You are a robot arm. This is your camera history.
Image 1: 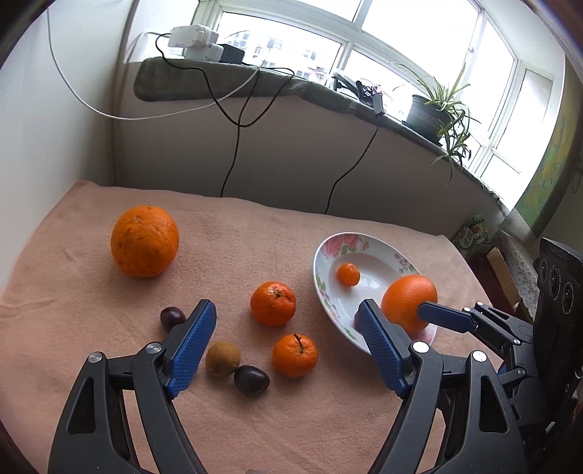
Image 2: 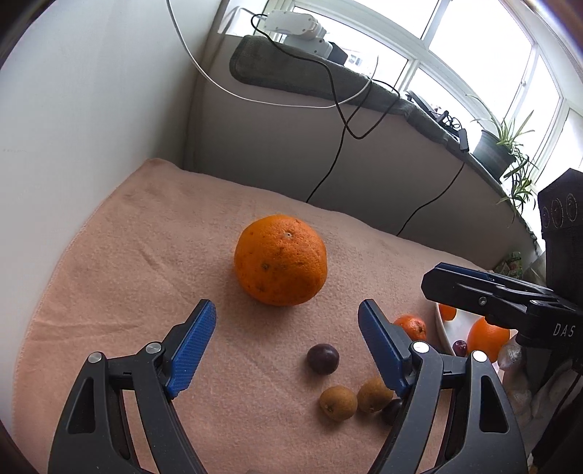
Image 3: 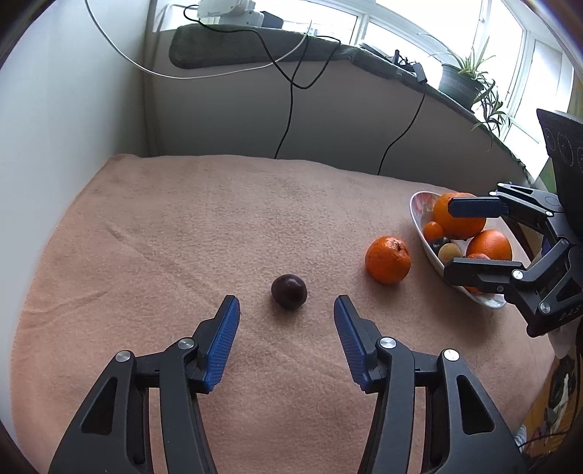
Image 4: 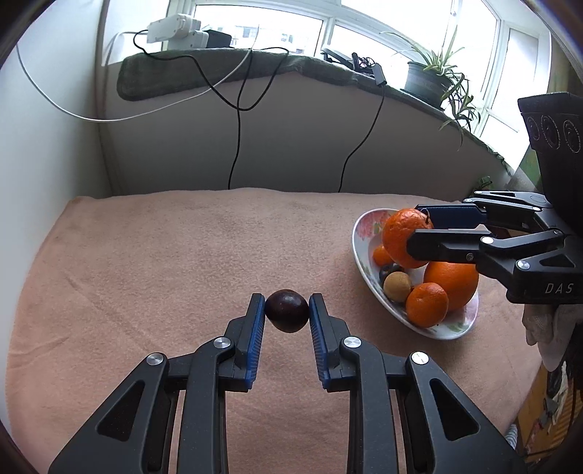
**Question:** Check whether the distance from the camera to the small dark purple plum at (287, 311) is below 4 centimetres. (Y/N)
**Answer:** N

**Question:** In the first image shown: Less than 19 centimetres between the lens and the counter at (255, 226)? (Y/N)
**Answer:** N

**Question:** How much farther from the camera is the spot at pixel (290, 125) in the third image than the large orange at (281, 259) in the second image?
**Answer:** 22.6 centimetres

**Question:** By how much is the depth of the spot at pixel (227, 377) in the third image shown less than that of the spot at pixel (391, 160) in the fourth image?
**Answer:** 37.4 centimetres

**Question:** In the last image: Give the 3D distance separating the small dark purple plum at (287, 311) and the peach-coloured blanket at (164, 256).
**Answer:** around 14.6 centimetres

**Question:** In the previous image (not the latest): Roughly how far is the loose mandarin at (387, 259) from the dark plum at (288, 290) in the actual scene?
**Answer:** around 8.2 centimetres

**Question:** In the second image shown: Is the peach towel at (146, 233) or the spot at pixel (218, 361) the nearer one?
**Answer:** the spot at pixel (218, 361)

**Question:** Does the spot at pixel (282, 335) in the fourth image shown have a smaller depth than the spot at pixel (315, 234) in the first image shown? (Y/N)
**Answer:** Y

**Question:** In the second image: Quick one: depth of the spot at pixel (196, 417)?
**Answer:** around 9.6 centimetres

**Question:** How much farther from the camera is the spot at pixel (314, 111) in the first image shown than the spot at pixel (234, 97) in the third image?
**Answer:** 4.9 centimetres

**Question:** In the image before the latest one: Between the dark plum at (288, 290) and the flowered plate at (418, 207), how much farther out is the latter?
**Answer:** around 9.4 centimetres

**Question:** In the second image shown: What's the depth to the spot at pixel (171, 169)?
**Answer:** around 24.4 centimetres

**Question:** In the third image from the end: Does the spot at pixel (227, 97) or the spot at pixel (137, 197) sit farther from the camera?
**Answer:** the spot at pixel (227, 97)

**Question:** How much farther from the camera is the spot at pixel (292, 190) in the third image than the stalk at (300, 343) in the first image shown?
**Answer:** 7.8 centimetres

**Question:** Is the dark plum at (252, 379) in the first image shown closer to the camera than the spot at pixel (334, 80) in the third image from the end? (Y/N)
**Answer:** Y

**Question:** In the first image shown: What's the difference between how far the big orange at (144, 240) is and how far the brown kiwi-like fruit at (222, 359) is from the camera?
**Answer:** around 2.1 centimetres

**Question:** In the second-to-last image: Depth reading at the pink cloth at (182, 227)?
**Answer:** around 17.6 centimetres

